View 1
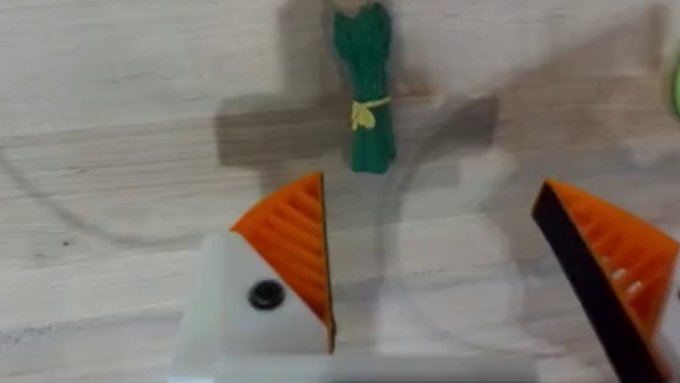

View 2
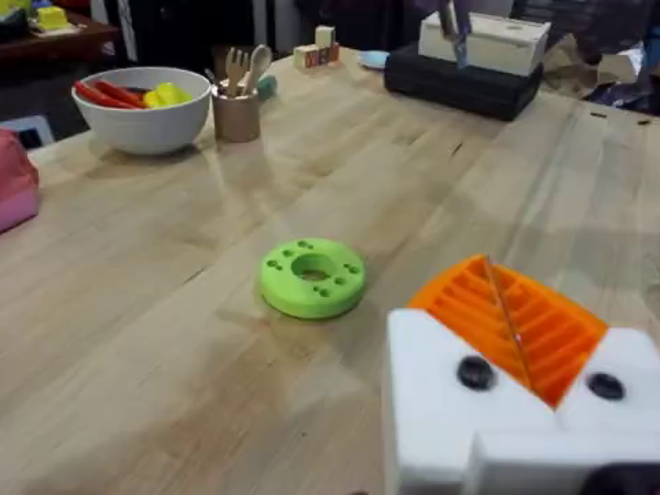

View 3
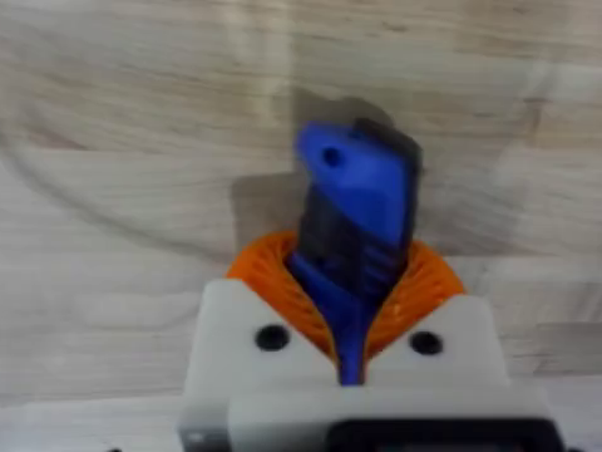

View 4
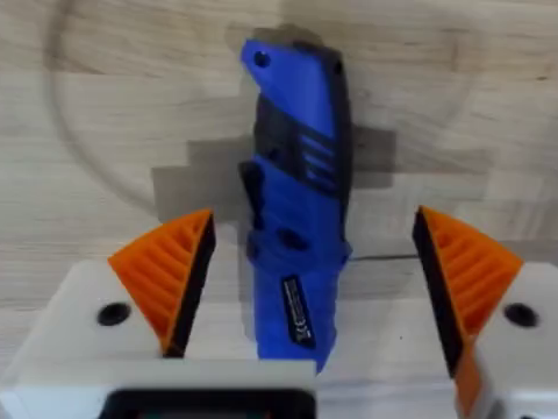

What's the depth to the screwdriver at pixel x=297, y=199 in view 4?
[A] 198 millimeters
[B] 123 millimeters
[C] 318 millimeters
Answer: [A]
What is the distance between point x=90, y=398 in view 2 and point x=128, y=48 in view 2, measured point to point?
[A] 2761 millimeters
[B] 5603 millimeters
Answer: [A]
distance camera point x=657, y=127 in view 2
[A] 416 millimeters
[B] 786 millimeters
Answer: [B]
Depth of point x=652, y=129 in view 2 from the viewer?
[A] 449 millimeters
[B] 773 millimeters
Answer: [B]
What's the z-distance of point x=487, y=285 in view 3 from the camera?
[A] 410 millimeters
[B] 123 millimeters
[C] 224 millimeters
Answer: [C]
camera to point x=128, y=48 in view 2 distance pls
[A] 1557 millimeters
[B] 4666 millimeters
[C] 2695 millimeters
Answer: [C]
